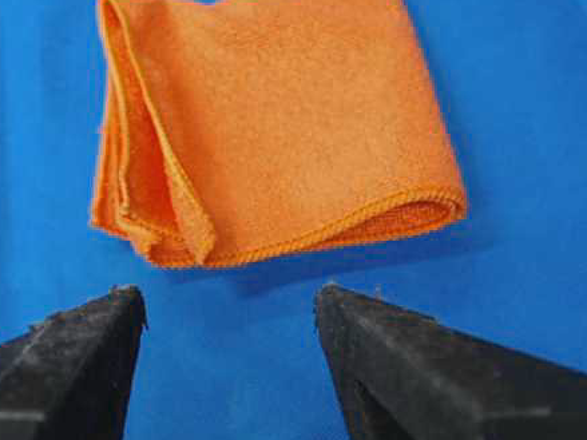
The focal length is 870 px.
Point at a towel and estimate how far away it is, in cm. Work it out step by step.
Position in the image: (272, 127)
Endpoints: (102, 135), (438, 106)
Size in the image = √((438 - 102)² + (135 - 106)²) = 337 px
Actual size ≈ 14.3 cm
Depth = focal length · actual size / size in the image = 870 · 14.3 / 337 = 36.9 cm
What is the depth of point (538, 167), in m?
0.352
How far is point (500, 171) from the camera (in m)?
0.353
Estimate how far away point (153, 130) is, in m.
0.357
